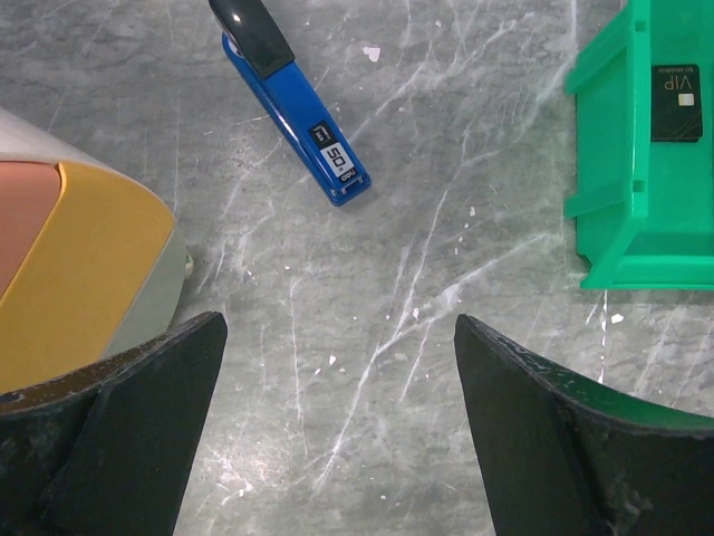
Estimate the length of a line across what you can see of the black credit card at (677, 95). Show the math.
Actual span ≈ 5.5 cm
Edges: (677, 65), (677, 141)
Apparent span = 141 - 65 = 76 px
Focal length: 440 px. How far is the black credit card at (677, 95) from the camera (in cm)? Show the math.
Distance = focal length × actual span / apparent span = 440 × 5.5 / 76 = 31.8 cm
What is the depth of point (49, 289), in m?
0.151
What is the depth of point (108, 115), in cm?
31.2
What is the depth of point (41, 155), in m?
0.131
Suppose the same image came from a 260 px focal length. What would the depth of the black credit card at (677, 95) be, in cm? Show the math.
Distance = focal length × actual span / apparent span = 260 × 5.5 / 76 = 18.8 cm
